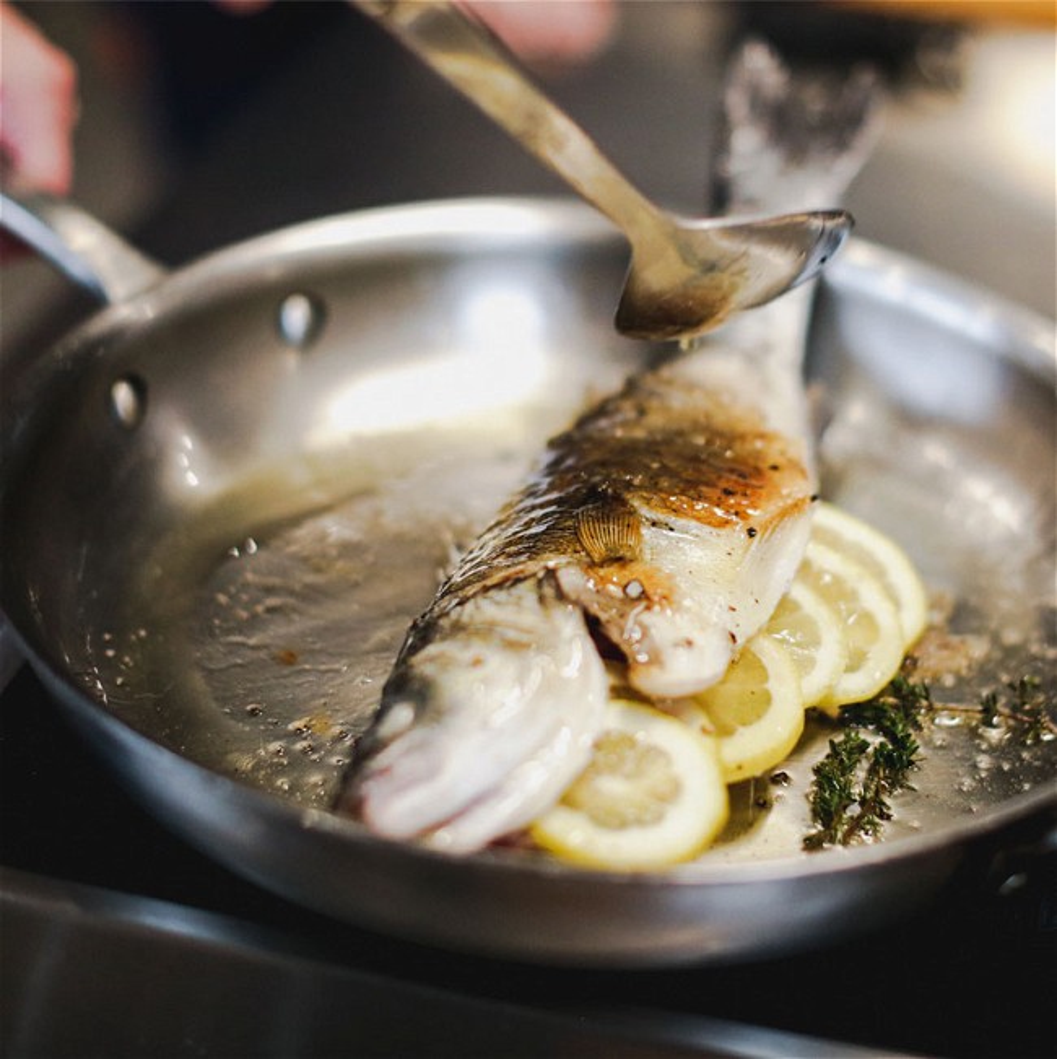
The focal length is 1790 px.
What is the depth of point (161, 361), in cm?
66.7
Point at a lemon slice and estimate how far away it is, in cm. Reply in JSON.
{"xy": [639, 796], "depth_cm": 49.7}
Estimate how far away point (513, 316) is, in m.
0.738
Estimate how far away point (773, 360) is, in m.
0.678
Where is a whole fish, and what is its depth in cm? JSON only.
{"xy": [618, 540], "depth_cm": 55.6}
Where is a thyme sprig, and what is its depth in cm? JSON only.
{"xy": [867, 765], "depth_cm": 55.1}
